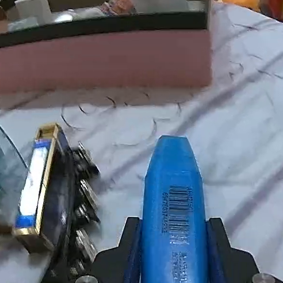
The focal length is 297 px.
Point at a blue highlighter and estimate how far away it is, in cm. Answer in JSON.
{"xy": [172, 236], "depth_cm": 10.6}
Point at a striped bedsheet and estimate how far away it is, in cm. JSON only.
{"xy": [274, 160], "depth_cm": 15.7}
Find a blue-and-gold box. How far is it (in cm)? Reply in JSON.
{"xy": [38, 184], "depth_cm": 13.9}
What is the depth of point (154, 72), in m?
0.210
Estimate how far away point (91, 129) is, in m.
0.189
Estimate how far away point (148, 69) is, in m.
0.209
